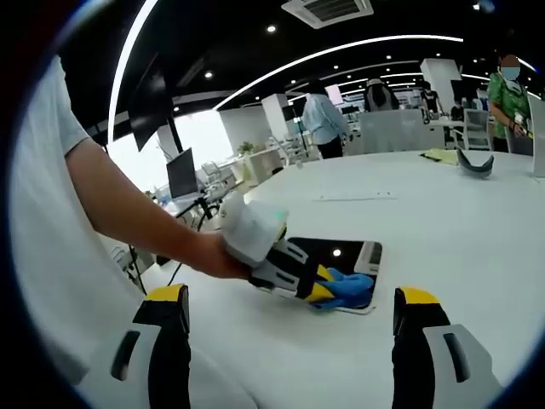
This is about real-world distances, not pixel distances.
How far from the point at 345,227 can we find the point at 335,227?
0.02 metres

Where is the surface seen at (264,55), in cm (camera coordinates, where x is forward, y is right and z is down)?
(283.3, -42.7, -332.7)

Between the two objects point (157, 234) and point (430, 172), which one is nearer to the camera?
point (157, 234)

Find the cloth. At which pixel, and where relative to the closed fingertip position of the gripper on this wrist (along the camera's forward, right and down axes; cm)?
(347, 290), offset (9.7, 7.9, 6.0)

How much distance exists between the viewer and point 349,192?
0.59m

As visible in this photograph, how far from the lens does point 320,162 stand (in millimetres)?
1119

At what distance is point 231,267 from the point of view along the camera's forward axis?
219 millimetres

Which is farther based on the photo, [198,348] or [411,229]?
[411,229]

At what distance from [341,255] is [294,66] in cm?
516.2

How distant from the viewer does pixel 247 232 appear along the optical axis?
190 millimetres

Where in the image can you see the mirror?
(345, 253)

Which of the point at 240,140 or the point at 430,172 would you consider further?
the point at 240,140

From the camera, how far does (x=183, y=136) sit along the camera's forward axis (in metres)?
4.00

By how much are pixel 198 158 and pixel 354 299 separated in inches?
198.82

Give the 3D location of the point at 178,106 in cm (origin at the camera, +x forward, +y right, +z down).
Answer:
(363.4, -283.8, -273.5)

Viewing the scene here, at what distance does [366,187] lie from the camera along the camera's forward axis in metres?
0.57

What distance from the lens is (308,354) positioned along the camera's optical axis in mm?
178

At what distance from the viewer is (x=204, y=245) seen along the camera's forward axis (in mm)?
215

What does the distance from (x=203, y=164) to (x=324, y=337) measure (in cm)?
471.8
